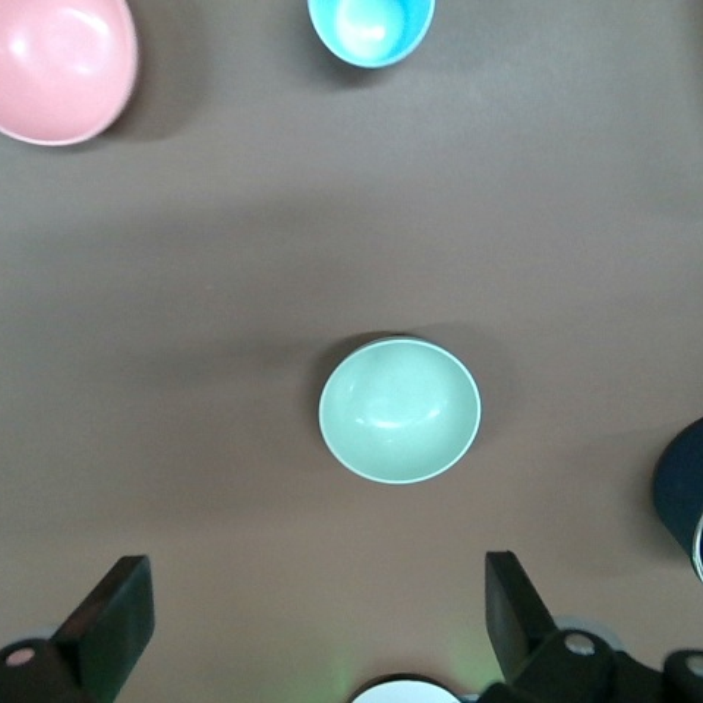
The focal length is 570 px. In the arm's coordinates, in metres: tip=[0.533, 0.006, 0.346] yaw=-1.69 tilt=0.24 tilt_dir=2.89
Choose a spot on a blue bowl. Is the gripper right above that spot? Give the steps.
Blue bowl: at (402, 402)
Spot straight below the gripper: (353, 284)
Gap right in the image ~ 0.044 m
Gap up in the image ~ -0.109 m
Image right, in the arm's axes = (cos(yaw), sin(yaw)) = (cos(-1.69), sin(-1.69)) = (-0.119, -0.993)
Image up, in the arm's axes = (-sin(yaw), cos(yaw)) = (0.993, -0.119)
Move = gap right * image right + gap up * image up = 0.044 * (-0.119, -0.993) + (-0.109) * (0.993, -0.119) = (-0.113, -0.031) m
Target = tip + move = (0.533, 0.006) + (-0.113, -0.031) = (0.420, -0.025) m
Distance to move = sqrt((-0.113)**2 + (-0.031)**2) = 0.117 m
Lined up (within 0.02 m)? 0.117 >= 0.02, so no
